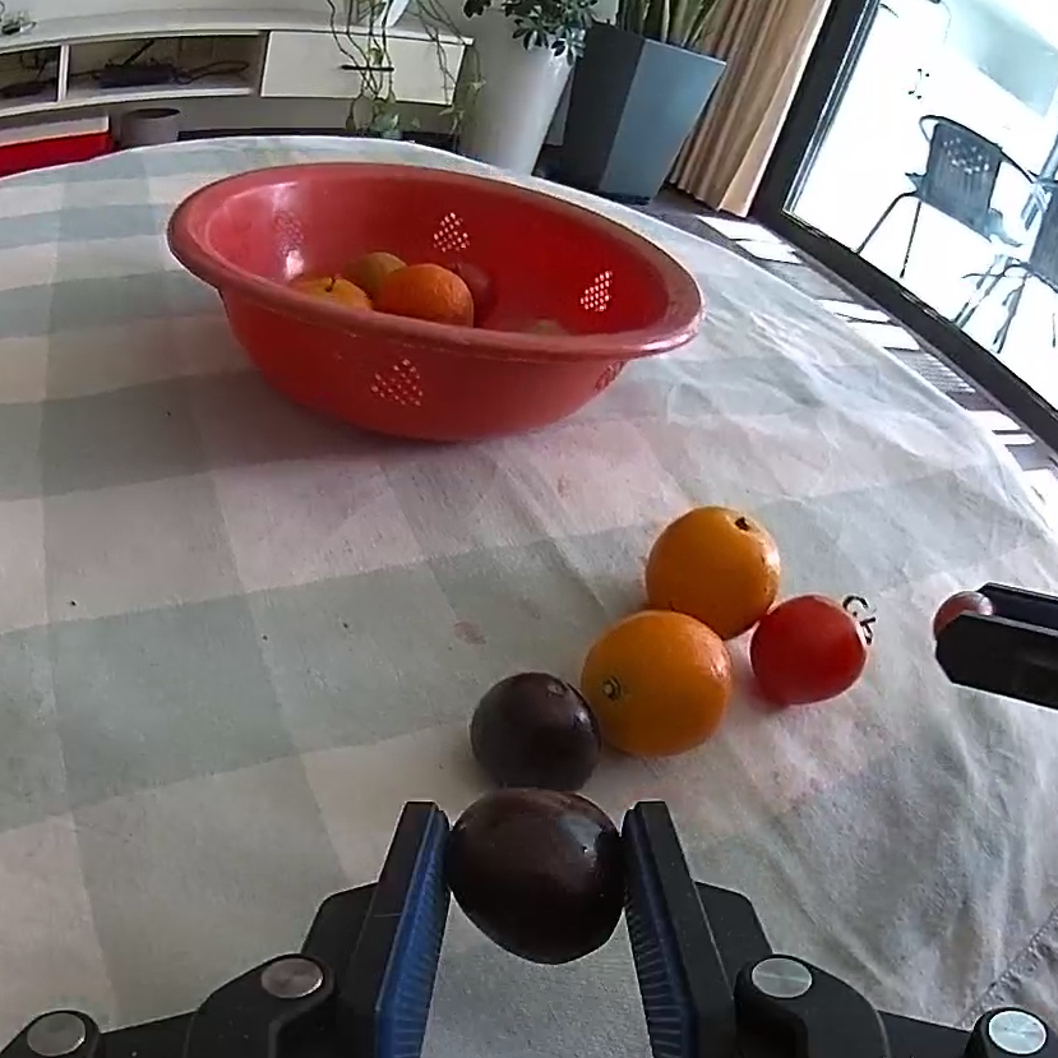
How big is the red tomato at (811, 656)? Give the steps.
Real span ~ 3.1 cm
Edges: (811, 595), (811, 705)
Apparent span = 705 - 595 = 110 px
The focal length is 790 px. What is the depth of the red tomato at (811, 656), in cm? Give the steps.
Depth = focal length * real span / apparent span = 790 * 3.1 / 110 = 22.3 cm
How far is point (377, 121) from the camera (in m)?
1.657
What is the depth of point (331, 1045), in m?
0.071
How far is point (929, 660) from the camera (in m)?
0.255
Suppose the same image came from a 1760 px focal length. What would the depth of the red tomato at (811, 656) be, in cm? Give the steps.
Depth = focal length * real span / apparent span = 1760 * 3.1 / 110 = 49.6 cm
